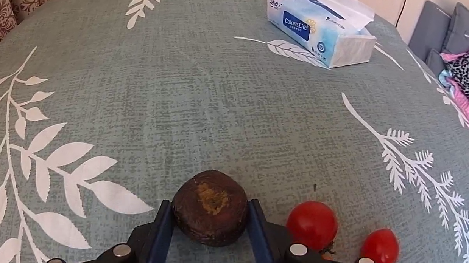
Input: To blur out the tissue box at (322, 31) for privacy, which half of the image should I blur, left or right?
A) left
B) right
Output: B)
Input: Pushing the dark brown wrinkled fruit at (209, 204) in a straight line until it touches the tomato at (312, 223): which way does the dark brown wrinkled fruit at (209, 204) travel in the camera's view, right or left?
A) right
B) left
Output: A)
